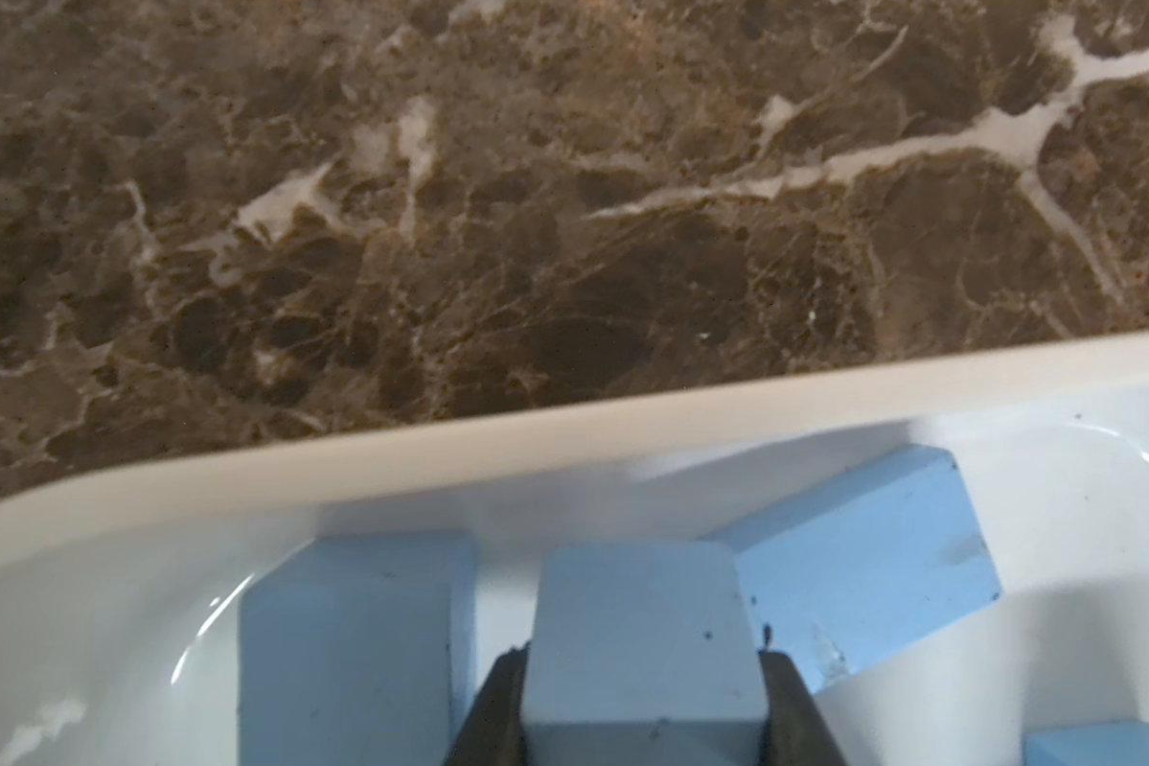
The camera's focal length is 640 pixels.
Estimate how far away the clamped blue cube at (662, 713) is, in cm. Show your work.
Physical size ≈ 3.0 cm
Edges: (521, 717), (765, 711)
Size in the image = sqrt((765 - 521)^2 + (717 - 711)^2) = 244 px
Depth = focal length * physical size / size in the image = 640 * 3.0 / 244 = 7.9 cm
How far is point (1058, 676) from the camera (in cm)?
13.9
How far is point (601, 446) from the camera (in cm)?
6.7
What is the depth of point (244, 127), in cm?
12.8
